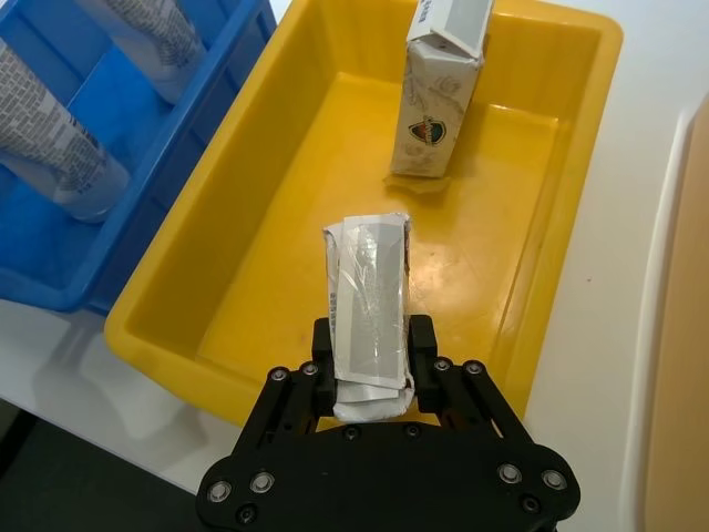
For this image, determine the depth of the small yellow bin seen at column 277, row 212.
(1) 13 cm
(2) 60 cm
(3) 125 cm
(4) 28 cm
=> 4
distance camera the spot at column 49, row 112
(1) 23 cm
(2) 12 cm
=> 1
Can you see whether the spot at column 304, row 90 or the spot at column 146, row 254 is farther from the camera?
(1) the spot at column 146, row 254
(2) the spot at column 304, row 90
=> 2
